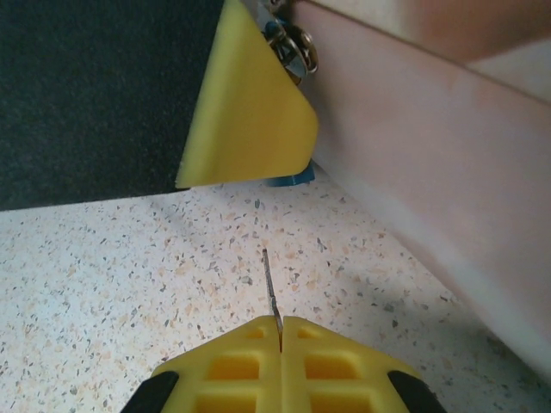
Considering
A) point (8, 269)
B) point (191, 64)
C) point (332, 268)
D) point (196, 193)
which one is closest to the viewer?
point (191, 64)

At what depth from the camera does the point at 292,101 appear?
7.2cm

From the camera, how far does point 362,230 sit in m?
0.139

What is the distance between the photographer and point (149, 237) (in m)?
0.181

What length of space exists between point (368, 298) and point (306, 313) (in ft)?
0.081

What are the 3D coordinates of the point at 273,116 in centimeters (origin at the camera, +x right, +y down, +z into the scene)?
(-0.1, -1.9, 6.8)

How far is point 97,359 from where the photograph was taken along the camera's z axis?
15.5cm

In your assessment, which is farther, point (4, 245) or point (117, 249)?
point (4, 245)

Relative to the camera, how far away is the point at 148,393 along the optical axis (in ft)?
0.191

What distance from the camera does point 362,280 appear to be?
129 millimetres

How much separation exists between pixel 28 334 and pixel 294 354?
177 mm

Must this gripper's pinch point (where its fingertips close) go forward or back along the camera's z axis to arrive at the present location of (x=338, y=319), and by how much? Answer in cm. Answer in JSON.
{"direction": "forward", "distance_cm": 3.2}

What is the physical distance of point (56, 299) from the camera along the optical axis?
0.601 ft

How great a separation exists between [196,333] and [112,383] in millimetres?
44

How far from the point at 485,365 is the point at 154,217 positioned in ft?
0.535

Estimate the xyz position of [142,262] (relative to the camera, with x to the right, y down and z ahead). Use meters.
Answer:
(-0.069, 0.027, 0.174)

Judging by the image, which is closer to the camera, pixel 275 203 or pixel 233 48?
pixel 233 48

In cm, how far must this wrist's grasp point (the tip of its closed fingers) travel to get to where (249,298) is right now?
5.1

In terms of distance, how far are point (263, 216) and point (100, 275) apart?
0.317 ft

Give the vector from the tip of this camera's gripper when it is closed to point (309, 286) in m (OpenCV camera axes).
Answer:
(0.012, -0.004, 0.043)

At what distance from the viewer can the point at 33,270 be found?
0.203 m

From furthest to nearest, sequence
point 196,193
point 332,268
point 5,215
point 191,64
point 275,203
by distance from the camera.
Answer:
point 5,215 → point 196,193 → point 275,203 → point 332,268 → point 191,64

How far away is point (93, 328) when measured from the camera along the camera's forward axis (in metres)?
0.165

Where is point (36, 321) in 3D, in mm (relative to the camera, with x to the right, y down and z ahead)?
(-130, 61, 181)

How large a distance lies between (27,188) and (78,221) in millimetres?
184

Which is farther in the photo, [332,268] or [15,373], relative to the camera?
[15,373]

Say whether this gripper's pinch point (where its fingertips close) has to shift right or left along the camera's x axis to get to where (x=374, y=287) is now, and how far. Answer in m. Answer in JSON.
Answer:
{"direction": "right", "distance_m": 0.035}
